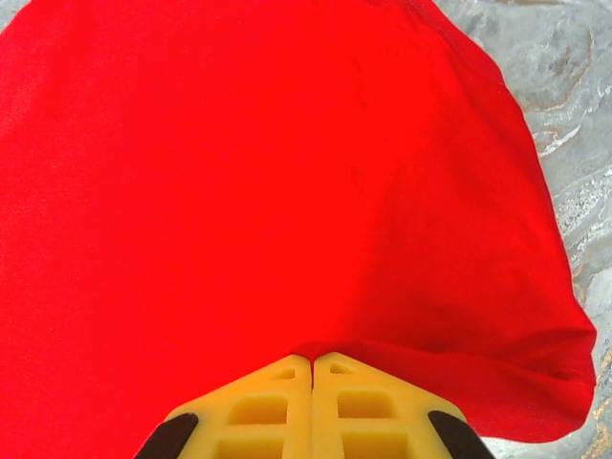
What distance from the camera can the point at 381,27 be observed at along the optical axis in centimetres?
22.8

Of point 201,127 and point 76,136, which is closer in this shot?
point 201,127

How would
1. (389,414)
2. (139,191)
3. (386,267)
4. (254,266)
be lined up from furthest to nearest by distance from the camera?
(139,191) > (254,266) > (386,267) > (389,414)

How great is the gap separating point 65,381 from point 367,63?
0.270 meters

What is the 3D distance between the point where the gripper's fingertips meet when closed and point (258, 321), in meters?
0.128

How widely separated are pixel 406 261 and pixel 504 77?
12.8 centimetres

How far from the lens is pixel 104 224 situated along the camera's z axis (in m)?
0.251

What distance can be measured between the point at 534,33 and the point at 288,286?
209 mm

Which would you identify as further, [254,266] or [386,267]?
[254,266]

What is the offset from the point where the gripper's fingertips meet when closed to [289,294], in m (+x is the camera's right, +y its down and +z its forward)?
(-0.011, 0.002, 0.122)

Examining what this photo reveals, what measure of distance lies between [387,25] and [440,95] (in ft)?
0.186

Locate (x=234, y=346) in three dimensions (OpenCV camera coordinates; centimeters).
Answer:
(-4.2, 6.8, 21.6)

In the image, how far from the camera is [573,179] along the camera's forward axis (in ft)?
0.686

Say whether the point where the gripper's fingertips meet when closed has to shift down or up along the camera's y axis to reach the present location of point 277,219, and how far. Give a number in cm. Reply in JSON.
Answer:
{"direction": "up", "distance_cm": 4.2}

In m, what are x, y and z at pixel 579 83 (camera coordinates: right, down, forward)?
(0.156, -0.084, 0.211)

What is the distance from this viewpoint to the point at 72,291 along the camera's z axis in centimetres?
24.5

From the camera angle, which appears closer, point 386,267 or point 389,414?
point 389,414

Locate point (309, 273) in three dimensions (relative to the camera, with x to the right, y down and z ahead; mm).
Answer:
(1, 25, 214)

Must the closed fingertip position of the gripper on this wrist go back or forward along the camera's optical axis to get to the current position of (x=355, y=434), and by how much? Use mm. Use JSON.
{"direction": "back", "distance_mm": 35}

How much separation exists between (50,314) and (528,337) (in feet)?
0.919

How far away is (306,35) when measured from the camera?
9.10 inches

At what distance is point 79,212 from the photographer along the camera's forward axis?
0.256 m

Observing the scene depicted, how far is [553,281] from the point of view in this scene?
18.5 cm

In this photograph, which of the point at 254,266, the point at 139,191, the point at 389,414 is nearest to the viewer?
the point at 389,414

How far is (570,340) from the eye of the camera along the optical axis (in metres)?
0.175

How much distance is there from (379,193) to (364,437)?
0.161 m

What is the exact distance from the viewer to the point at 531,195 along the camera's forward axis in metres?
0.199
